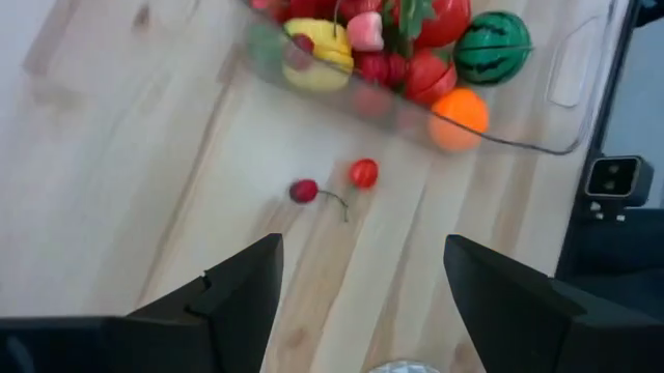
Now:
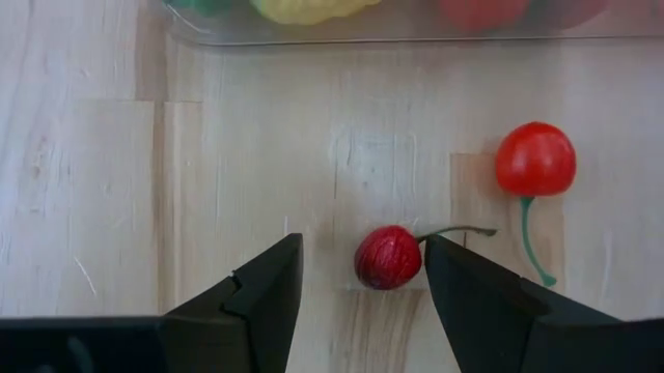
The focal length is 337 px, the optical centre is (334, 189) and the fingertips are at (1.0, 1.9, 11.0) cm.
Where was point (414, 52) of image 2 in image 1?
[338, 115]
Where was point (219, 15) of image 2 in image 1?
[266, 66]
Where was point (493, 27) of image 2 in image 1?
[369, 119]
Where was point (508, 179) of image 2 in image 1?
[351, 178]
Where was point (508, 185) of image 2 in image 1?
[351, 180]
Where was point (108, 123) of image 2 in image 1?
[199, 86]
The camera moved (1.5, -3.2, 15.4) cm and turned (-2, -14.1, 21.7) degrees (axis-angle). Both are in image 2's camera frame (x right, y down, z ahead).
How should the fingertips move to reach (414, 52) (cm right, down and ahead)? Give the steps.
Same point in image 1: (338, 115)
Lens distortion: small, but the shift is too small to rely on once the turn is undone
Depth ≈ 12.1 cm
Right of the camera = (x - centre x) × depth / focal length = (414 - 334) × 12.1 / 337 = 2.9 cm
Down from the camera = (y - centre y) × depth / focal length = (52 - 189) × 12.1 / 337 = -4.9 cm
From the fingertips = (right, down, depth) - fingertips = (2.9, -4.9, 12.1) - (1.0, 1.9, 11.0) = (1.9, -6.8, 1.1) cm
If I closed now, would that point be between the fingertips? no
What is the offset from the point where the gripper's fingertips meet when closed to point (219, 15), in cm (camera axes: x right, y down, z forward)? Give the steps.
Same point in image 1: (266, 66)
Lens distortion: small
With the camera's turn undone = (266, 66) rotated by (2, 14.1, -21.7) degrees = (306, 75)
Parallax in x = 306 - 219 = 87 px
Pixels from centre = 306 - 334 = -28 px
Depth = (focal length × move right - pixels from centre × move ahead) / parallax = (337 × 1.5 - (-28) × 15.4) / 87 = (505.5 - (-431.2)) / 87 = 936.7 / 87 = 10.8 cm
Right of the camera = (x - centre x) × depth / focal length = (219 - 334) × 10.8 / 337 = -3.7 cm
Down from the camera = (y - centre y) × depth / focal length = (15 - 189) × 10.8 / 337 = -5.6 cm
From the fingertips = (right, down, depth) - fingertips = (-3.7, -5.6, 10.8) - (1.0, 1.9, 11.0) = (-4.7, -7.5, -0.2) cm
If I closed now, would that point be between the fingertips? no
